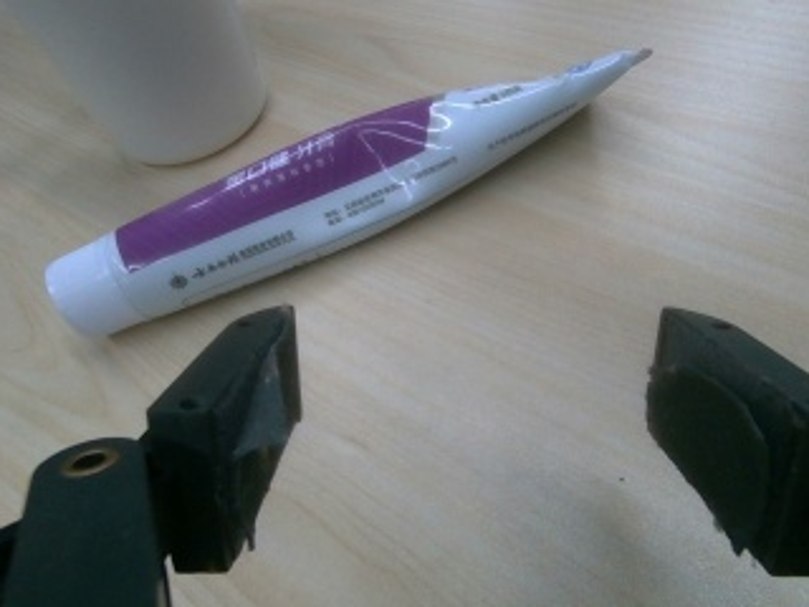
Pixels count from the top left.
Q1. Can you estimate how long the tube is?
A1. 19.5 cm.

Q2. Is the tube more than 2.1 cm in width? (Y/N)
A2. Y.

